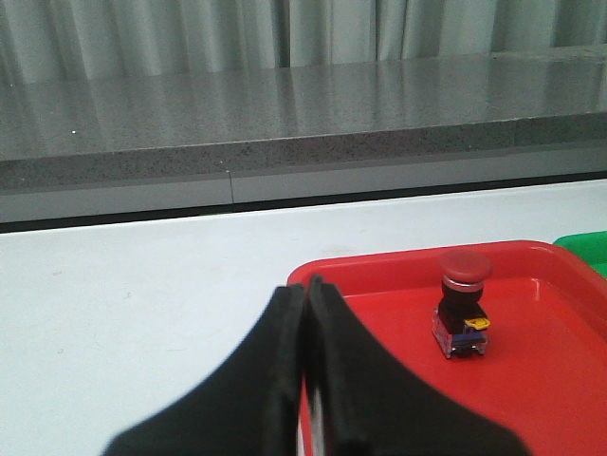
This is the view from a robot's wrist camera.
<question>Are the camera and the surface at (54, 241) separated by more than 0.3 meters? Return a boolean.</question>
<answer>true</answer>
